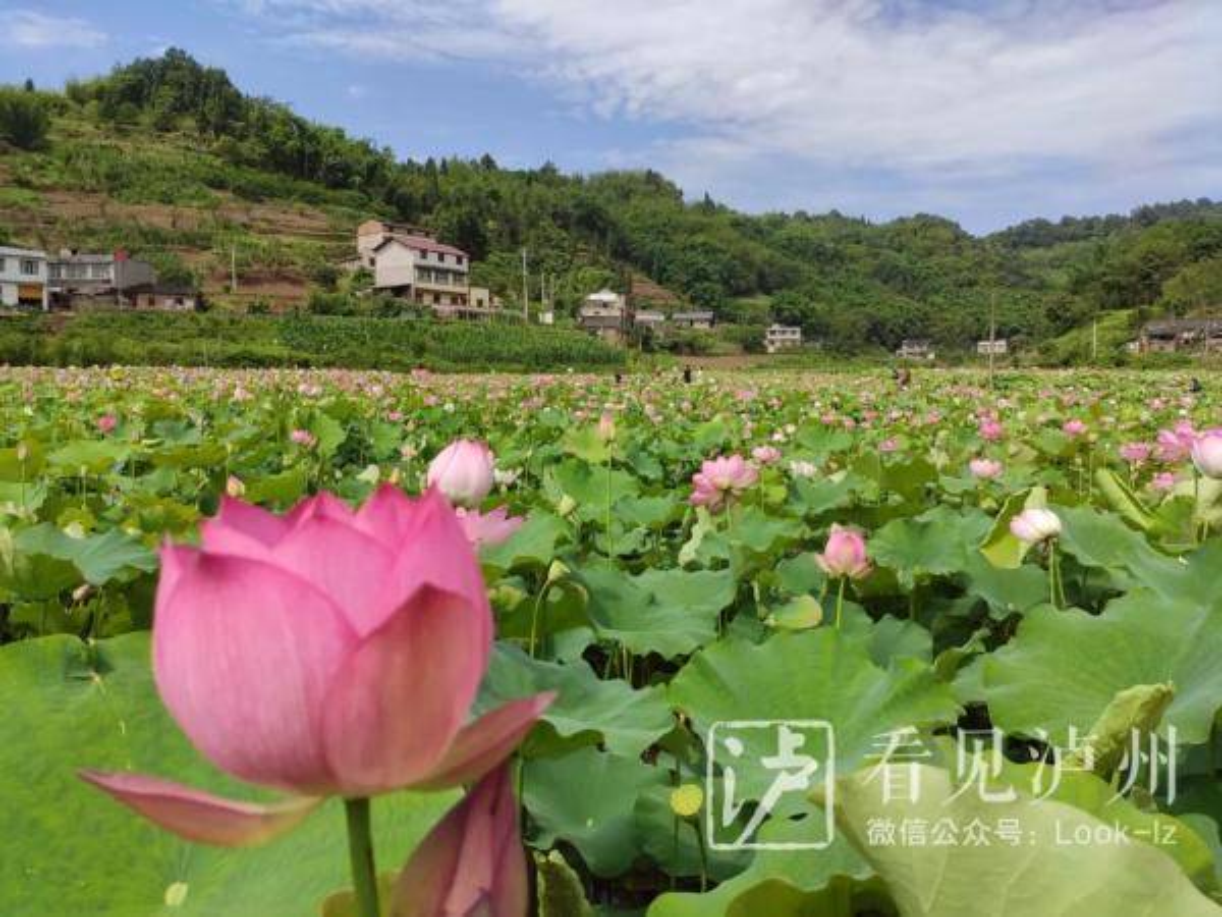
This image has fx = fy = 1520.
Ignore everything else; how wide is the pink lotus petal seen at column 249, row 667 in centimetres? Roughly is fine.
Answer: 9 cm.
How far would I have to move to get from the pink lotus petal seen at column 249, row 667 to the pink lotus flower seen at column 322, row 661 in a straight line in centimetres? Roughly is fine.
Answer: 3 cm.
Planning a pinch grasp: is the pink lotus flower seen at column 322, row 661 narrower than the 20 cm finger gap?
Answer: Yep.
